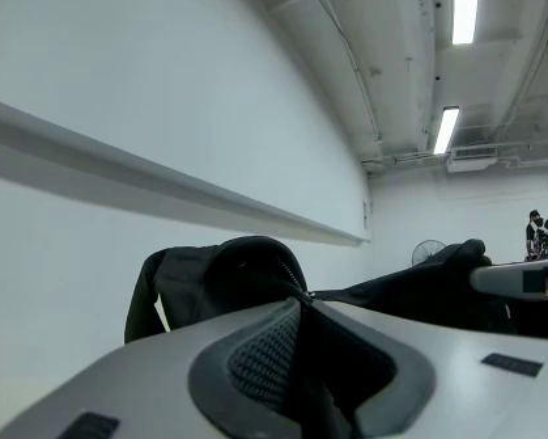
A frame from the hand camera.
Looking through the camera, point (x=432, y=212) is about 297.7 cm away.
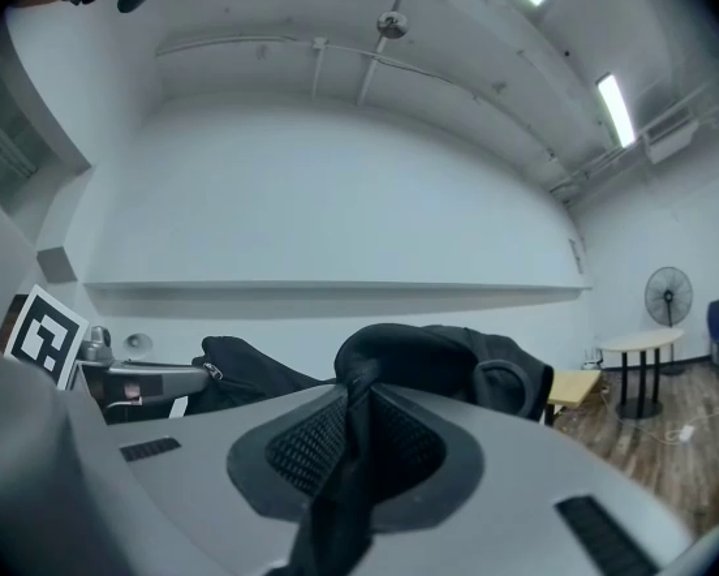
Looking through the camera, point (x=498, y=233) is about 131.1 cm away.
